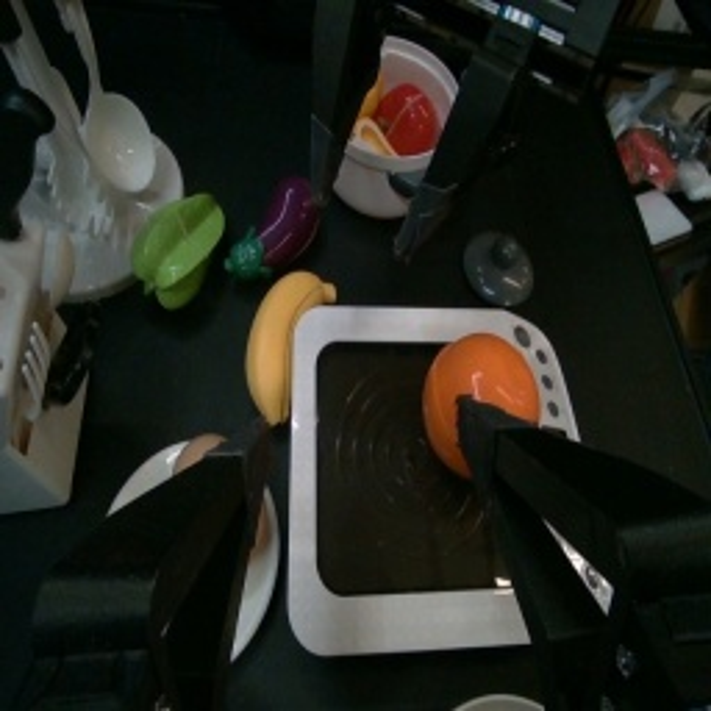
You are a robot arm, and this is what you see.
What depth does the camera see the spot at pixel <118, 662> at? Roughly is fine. Approx. 7 centimetres
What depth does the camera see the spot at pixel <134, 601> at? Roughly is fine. Approx. 7 centimetres
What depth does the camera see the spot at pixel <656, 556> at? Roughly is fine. Approx. 7 centimetres
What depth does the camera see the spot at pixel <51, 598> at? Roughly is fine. Approx. 7 centimetres
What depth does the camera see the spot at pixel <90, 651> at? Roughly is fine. Approx. 7 centimetres
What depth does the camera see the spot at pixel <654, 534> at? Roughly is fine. Approx. 7 centimetres
